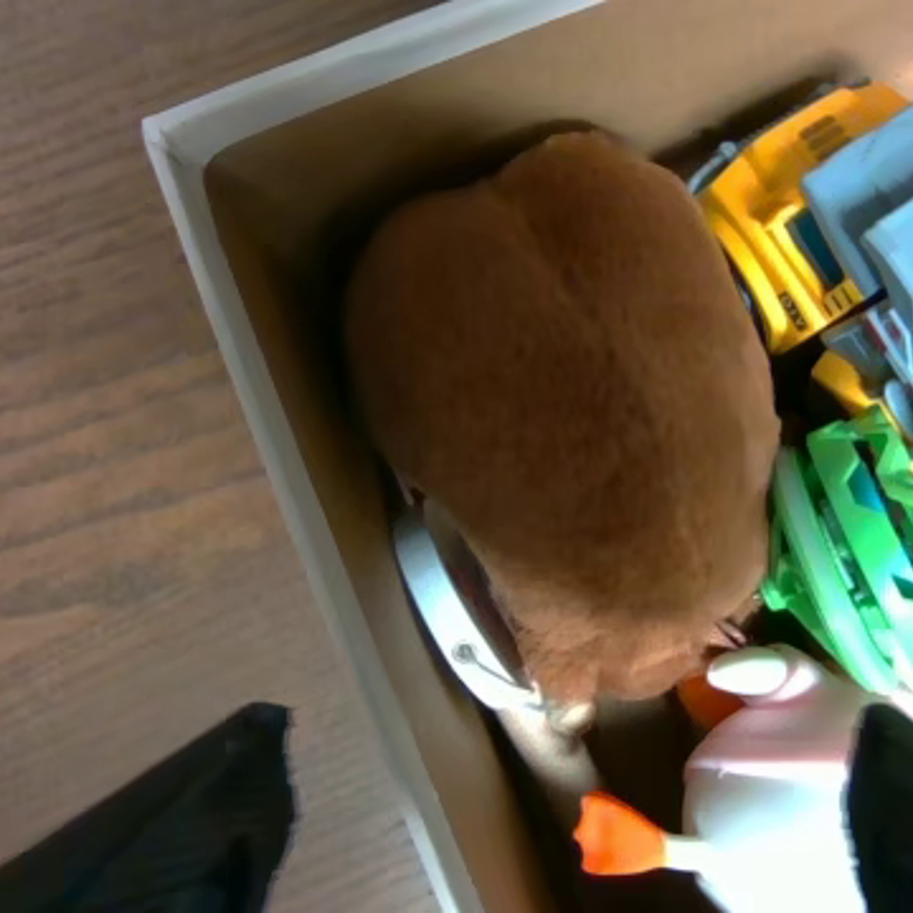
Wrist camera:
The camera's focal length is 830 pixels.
[request] If we only count the gripper's forward direction, how far is the brown plush toy near [559, 363] from the fingertips, in inches? Round it. Digits only.
[reply] 2
[request] To point the jaws dead-on at the brown plush toy near [559, 363], how much should they move horizontally and vertically in the end effector's frame, in inches? Round it. Digits only. Count right and down as positive.
[reply] [0, -1]
